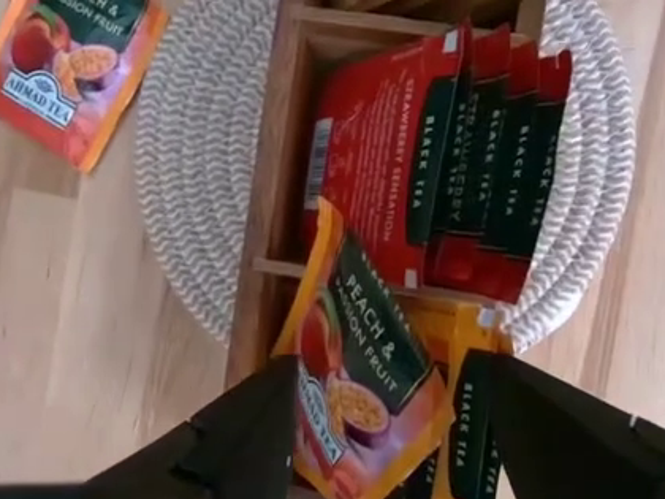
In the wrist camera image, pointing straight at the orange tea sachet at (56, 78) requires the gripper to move up.
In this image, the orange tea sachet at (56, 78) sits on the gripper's left.
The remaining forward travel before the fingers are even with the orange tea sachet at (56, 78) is 0.132 m.
